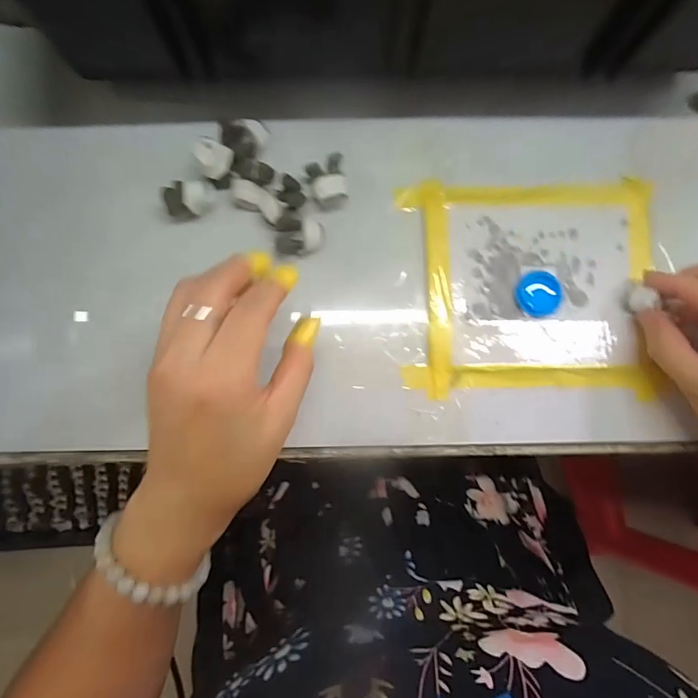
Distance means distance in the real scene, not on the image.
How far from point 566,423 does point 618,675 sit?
0.444 feet

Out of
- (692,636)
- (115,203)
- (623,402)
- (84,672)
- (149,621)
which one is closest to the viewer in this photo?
(84,672)

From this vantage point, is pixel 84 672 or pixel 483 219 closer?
pixel 84 672

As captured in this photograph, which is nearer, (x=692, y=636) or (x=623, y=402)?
(x=623, y=402)

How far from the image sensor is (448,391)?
0.921ft

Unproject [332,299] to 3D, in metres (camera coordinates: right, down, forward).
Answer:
(-0.011, -0.032, 0.286)

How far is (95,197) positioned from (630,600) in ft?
4.291

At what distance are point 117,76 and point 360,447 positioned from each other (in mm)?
302

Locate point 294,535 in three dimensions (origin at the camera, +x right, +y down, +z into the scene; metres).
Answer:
(-0.047, 0.160, 0.374)

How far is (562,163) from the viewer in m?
0.297

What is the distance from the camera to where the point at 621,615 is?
1028 millimetres

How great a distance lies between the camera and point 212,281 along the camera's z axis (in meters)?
0.195

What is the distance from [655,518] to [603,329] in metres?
0.735

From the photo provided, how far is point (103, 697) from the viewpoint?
21.9 cm

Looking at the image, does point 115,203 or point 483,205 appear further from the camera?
point 115,203

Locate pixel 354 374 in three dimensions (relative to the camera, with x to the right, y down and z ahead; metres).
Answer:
(0.004, 0.017, 0.285)

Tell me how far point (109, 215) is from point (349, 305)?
0.197 metres

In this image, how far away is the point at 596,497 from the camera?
2.908ft

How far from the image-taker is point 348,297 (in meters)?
0.288

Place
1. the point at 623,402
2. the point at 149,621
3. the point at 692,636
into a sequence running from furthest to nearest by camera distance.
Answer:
the point at 692,636
the point at 623,402
the point at 149,621

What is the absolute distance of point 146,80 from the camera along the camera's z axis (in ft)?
1.004

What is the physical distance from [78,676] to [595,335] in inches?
13.46

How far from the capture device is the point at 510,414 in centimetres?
28.5
